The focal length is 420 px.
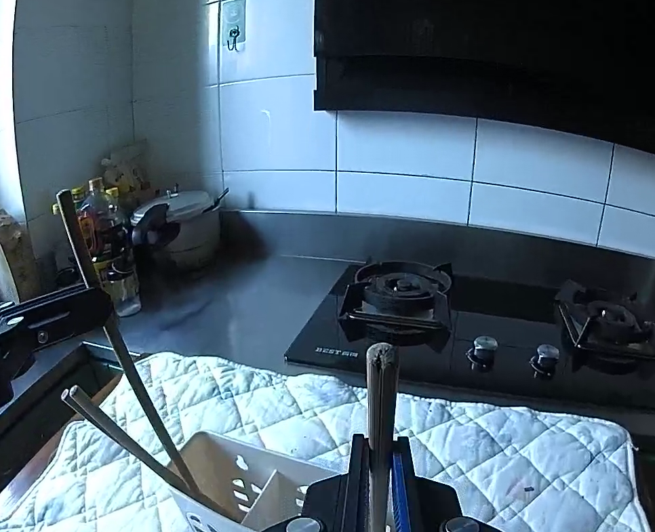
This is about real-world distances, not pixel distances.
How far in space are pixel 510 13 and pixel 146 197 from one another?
3.346 ft

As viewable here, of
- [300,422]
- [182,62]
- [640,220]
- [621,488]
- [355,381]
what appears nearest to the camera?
[621,488]

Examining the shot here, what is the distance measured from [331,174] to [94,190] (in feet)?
1.85

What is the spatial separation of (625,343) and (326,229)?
73.3 centimetres

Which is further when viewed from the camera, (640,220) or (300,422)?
(640,220)

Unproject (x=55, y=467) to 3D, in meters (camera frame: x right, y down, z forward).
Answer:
(-0.362, 0.234, 0.410)

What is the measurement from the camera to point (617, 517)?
30.1 cm

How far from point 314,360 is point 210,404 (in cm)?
19.2

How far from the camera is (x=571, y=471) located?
1.222ft

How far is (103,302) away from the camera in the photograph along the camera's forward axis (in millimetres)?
168

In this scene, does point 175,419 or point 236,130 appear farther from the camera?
point 236,130

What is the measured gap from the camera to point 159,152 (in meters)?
1.16

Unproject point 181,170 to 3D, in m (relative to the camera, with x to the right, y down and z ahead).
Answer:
(-0.426, -0.290, 1.153)

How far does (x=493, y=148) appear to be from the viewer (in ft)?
2.88

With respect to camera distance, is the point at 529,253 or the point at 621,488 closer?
the point at 621,488

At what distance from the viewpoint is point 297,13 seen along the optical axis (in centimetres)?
90.2

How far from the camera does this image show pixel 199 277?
1.00 meters

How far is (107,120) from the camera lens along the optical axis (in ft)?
3.44

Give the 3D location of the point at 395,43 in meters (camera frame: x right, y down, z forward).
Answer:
(0.126, -0.476, 0.784)

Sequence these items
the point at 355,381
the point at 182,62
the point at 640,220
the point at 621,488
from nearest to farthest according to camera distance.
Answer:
the point at 621,488, the point at 355,381, the point at 640,220, the point at 182,62

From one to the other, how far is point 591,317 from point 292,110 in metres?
0.82

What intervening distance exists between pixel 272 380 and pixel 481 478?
316 mm

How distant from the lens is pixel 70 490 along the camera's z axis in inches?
14.75
